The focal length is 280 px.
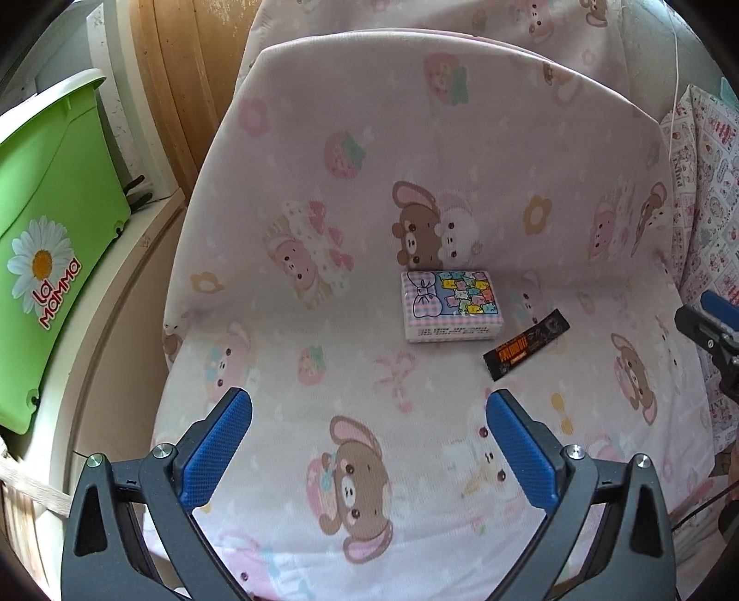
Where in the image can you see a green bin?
(51,222)

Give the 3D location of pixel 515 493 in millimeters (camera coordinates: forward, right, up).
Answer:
(138, 97, -120)

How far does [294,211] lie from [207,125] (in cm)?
47.0

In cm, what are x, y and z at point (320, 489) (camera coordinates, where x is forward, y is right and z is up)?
(15.0, -2.9, -11.3)

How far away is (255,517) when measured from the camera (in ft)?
0.45

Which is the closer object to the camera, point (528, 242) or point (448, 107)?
point (448, 107)

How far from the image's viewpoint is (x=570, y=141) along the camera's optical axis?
127 mm

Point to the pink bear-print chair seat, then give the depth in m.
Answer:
(287, 352), 0.212 m

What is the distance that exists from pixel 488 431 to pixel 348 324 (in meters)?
0.13

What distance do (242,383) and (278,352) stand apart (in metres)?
0.04

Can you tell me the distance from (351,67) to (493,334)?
204 mm

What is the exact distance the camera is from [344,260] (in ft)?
0.73

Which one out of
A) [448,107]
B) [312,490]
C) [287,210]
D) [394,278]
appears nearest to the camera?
[448,107]

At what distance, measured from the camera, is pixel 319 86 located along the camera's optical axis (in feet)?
0.41

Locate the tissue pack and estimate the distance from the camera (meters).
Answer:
(451, 305), 0.195 meters

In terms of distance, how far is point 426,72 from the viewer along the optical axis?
0.377ft

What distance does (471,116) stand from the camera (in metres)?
0.13

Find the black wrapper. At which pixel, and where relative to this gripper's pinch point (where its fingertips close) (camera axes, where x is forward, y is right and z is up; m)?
[525,345], offset (0.066, 0.124, 0.007)

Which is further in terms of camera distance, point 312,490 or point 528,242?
point 528,242

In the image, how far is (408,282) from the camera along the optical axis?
0.691 feet

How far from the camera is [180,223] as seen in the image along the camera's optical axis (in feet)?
1.30
